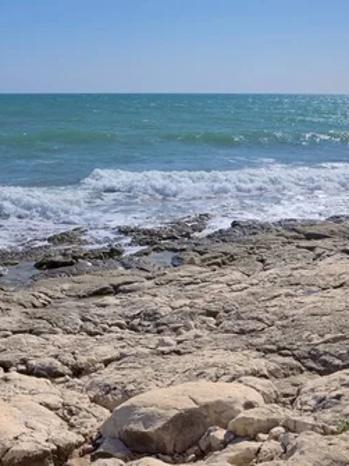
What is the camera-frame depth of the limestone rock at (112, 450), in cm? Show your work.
Edge pixels: (93, 452), (132, 454)
Real span parallel to the image plane ≈ 29.5 cm
Span in pixels = √((132 - 93)² + (454 - 452)²) = 39 px
Focal length ≈ 650 px
Depth = focal length × real span / span in pixels = 650 × 29.5 / 39 = 491.7 cm
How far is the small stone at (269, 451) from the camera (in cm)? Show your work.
Edge pixels: (258, 452), (284, 452)
Real span parallel to the image plane ≈ 17.4 cm
Span in pixels = 284 - 258 = 26 px
Depth = focal length × real span / span in pixels = 650 × 17.4 / 26 = 435.0 cm
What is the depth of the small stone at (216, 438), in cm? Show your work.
Edge pixels: (203, 452), (227, 429)
Real span parallel to the image plane ≈ 23.7 cm
Span in pixels = √((227 - 203)² + (452 - 429)²) = 33 px
Depth = focal length × real span / span in pixels = 650 × 23.7 / 33 = 466.8 cm
